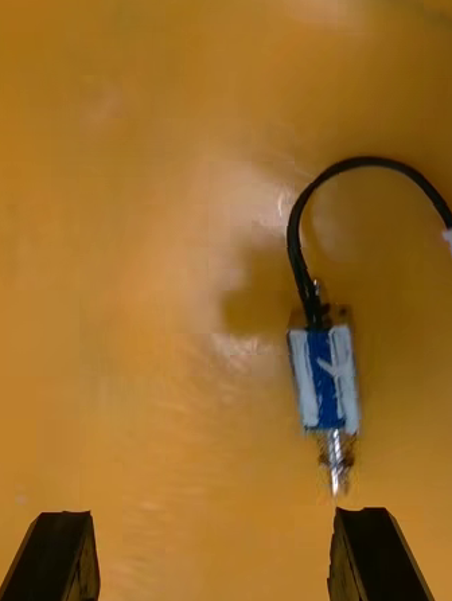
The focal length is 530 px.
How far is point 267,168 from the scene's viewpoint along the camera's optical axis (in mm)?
131

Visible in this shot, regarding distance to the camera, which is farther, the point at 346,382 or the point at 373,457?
the point at 373,457

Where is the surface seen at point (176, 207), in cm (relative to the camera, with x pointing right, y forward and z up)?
(-1.3, 14.0, 2.5)

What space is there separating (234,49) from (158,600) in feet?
0.594

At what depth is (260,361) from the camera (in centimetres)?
15.0

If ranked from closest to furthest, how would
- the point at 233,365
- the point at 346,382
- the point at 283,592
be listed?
1. the point at 346,382
2. the point at 233,365
3. the point at 283,592

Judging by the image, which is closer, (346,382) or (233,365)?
(346,382)

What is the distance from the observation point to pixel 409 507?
156mm

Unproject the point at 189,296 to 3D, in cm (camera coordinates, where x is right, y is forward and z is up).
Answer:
(-1.0, 14.8, 0.1)

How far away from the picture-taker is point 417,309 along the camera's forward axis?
136 mm

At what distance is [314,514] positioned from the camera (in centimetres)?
16.3

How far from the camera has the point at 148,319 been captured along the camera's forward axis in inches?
6.02

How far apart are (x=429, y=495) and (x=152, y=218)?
0.111 metres

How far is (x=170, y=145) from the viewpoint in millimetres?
134

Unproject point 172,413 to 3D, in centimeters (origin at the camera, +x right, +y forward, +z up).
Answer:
(-1.6, 16.2, -3.4)

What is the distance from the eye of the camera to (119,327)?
156 millimetres

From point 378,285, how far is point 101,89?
0.286ft

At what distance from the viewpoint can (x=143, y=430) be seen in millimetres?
167

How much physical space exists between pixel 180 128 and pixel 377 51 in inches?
1.96

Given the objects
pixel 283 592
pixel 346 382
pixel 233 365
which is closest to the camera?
pixel 346 382

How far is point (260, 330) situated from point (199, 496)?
0.203 ft

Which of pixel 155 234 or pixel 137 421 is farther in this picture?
pixel 137 421
